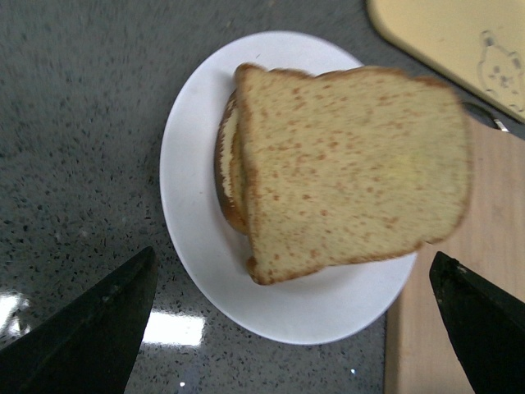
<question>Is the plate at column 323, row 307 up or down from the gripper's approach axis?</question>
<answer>down</answer>
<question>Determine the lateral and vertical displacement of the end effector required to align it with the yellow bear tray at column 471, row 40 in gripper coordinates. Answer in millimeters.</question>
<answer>241 right, 40 up</answer>
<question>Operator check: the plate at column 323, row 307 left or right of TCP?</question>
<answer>right</answer>
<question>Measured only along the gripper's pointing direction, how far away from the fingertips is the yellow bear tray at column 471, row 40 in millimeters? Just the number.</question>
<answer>353</answer>
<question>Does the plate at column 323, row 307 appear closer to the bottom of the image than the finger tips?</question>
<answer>yes</answer>
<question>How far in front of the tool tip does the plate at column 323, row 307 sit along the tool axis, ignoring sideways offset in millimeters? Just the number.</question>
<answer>68</answer>
